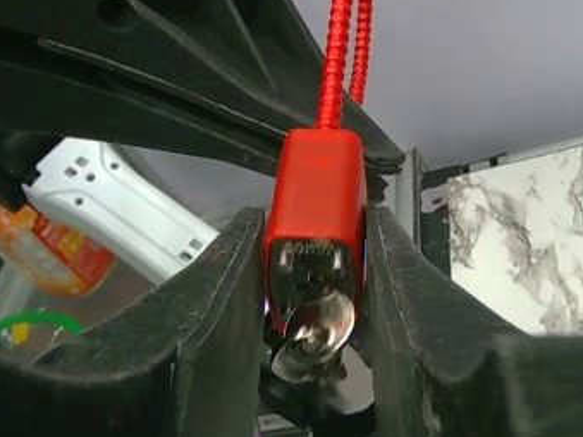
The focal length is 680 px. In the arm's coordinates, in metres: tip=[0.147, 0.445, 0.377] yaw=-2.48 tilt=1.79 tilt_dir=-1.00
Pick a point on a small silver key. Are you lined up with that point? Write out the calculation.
Small silver key: at (312, 332)
Spot straight below the gripper: (317, 222)
Error right in the picture ≈ 0.001 m
Error up in the picture ≈ -0.031 m
Picture right, in the arm's axes = (cos(yaw), sin(yaw)) = (cos(-2.48), sin(-2.48)) = (-0.789, -0.614)
Picture up, in the arm's axes = (-sin(yaw), cos(yaw)) = (0.614, -0.789)
Move = error right × picture right + error up × picture up = 0.001 × (-0.789, -0.614) + (-0.031) × (0.614, -0.789) = (-0.020, 0.024) m
New position = tip + move = (0.147, 0.445) + (-0.020, 0.024) = (0.127, 0.469) m
Length of the move = √((-0.020)² + 0.024²) = 0.031 m
Lined up (within 0.02 m)? 0.031 ≥ 0.02, so no
